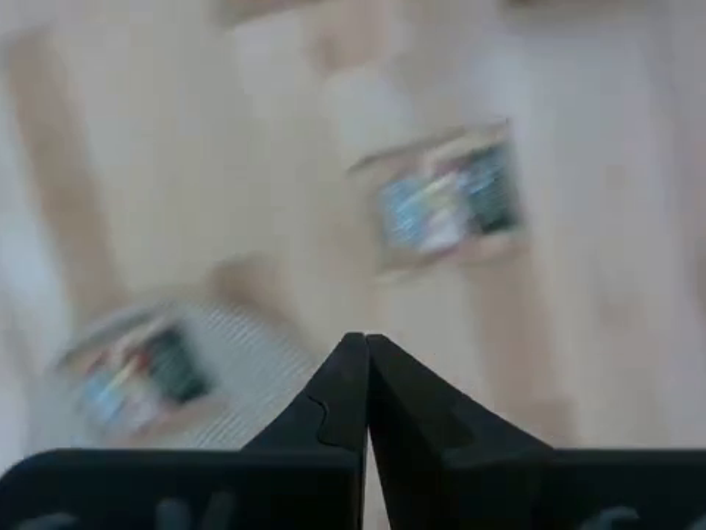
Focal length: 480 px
Operator: Give the depth of the point at x=143, y=159 relative to the camera. Answer in a sentence.
Robot: The depth is 25.7 centimeters.
Operator: Which is the closer of the two, the point at x=274, y=427 or the point at x=305, y=36? Answer in a sentence.
Robot: The nearer one is the point at x=274, y=427.
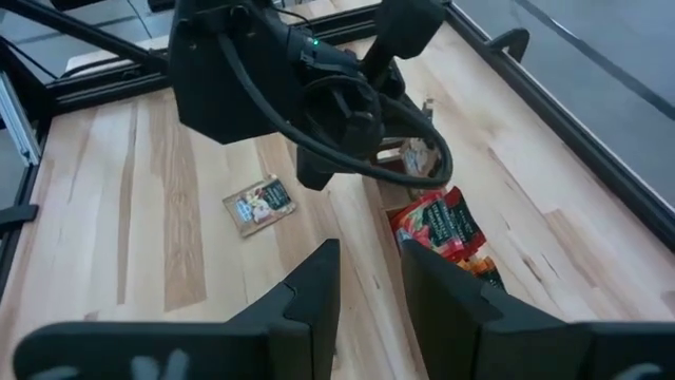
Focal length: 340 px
Operator: Give the depth of the point at x=98, y=263 relative to the camera. Answer in a sentence.
Robot: The depth is 40.6 centimeters.
Operator: Which is the closer of the two, the point at x=444, y=121 or the point at x=548, y=42? Answer in a sentence.
Robot: The nearer one is the point at x=444, y=121.
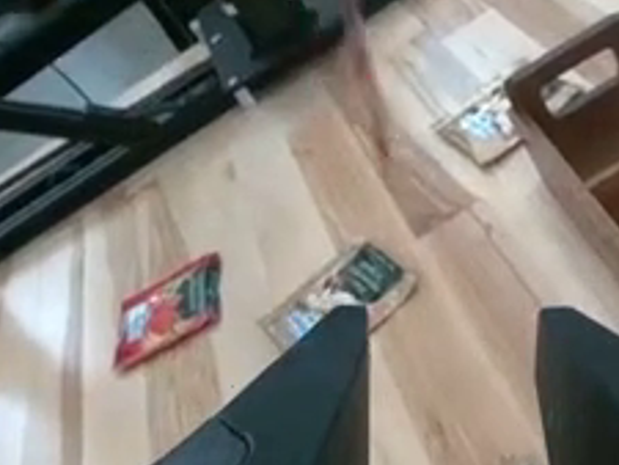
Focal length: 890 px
Operator: Give the depth of the point at x=196, y=249 relative to the camera. Answer in a sentence.
Robot: The depth is 60.5 centimeters.
Operator: Which is the closer of the two, the point at x=342, y=182 or the point at x=100, y=59? Answer in a sentence.
Robot: The nearer one is the point at x=342, y=182.
